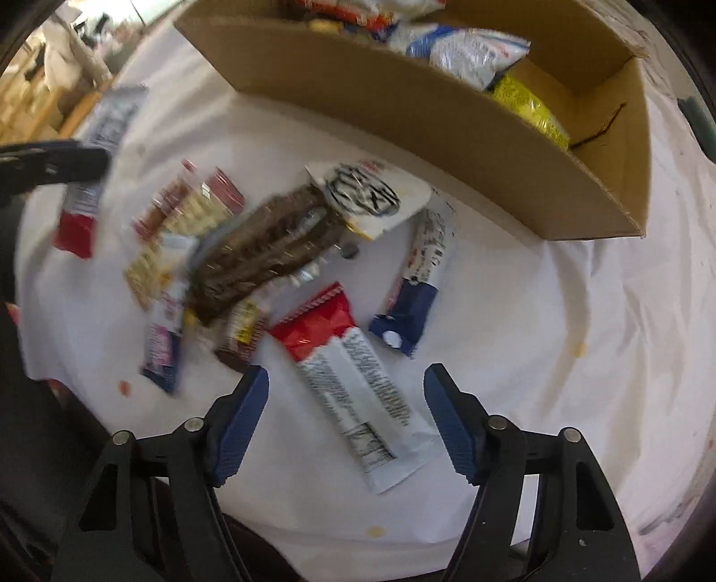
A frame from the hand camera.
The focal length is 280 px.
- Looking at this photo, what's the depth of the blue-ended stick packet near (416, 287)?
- 0.14 meters.
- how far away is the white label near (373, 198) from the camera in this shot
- 0.12 meters.
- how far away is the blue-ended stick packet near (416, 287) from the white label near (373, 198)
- 0.05 meters.
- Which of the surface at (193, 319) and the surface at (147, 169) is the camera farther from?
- The surface at (147, 169).
